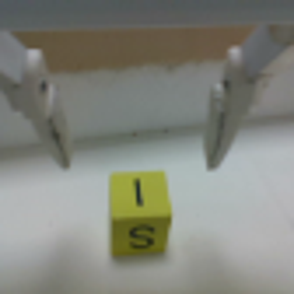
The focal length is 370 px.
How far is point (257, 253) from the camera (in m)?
0.220
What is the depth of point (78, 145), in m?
0.277
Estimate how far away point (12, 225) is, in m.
0.225
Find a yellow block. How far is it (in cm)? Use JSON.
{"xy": [141, 204], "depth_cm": 20.1}
